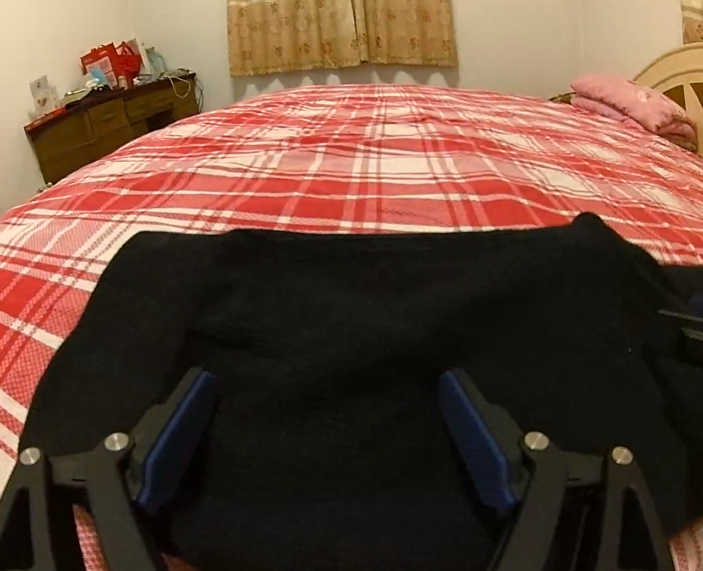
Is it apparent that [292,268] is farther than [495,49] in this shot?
No

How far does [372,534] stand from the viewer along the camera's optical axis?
74 mm

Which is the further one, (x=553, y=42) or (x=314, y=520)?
(x=553, y=42)

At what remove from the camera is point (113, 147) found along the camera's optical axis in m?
1.361

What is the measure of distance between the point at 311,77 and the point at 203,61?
2.773 ft

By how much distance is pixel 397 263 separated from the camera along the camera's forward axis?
0.500ft

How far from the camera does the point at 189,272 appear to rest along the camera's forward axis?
13.5 centimetres

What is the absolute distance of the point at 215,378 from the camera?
108mm

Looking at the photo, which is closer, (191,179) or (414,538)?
(414,538)

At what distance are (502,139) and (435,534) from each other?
0.464 metres

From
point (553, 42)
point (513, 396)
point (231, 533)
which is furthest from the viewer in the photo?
point (553, 42)

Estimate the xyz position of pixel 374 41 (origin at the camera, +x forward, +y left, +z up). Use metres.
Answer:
(1.765, -0.183, 1.572)

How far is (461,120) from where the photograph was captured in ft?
1.674

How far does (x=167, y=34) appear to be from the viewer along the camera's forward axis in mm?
1756

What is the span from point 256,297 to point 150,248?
63 millimetres

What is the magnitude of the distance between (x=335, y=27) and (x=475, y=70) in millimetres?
968

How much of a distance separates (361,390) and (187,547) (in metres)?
0.075

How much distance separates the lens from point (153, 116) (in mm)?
1753

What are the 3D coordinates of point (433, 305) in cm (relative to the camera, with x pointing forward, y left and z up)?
(13.3, -3.3, -0.8)

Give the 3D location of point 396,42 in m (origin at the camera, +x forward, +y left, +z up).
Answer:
(1.757, -0.325, 1.562)

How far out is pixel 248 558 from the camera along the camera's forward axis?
0.065 m

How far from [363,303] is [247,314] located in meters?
0.046

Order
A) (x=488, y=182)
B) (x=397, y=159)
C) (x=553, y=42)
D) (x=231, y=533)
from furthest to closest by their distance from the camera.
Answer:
1. (x=553, y=42)
2. (x=397, y=159)
3. (x=488, y=182)
4. (x=231, y=533)
